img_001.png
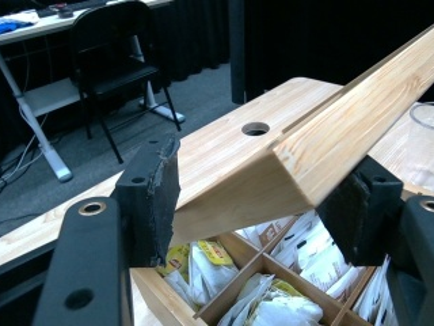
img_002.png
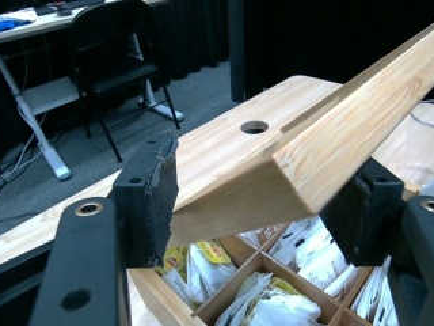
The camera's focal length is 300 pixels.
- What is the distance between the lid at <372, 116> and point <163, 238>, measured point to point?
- About 7.1 centimeters.
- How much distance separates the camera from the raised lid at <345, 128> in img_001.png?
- About 7.7 centimeters.
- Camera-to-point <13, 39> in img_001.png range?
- About 129.7 centimeters.
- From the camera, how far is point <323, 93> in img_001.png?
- About 61.6 centimeters.
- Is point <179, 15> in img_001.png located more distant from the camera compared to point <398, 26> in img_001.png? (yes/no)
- Yes.
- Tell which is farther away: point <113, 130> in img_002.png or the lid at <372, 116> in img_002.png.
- Point <113, 130> in img_002.png.
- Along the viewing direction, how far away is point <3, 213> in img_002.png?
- About 145.1 centimeters.
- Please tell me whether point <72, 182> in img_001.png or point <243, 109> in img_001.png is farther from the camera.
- Point <72, 182> in img_001.png.
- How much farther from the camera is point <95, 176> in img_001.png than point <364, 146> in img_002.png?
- 155.0 centimeters.
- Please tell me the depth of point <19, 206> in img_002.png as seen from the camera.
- About 148.6 centimeters.
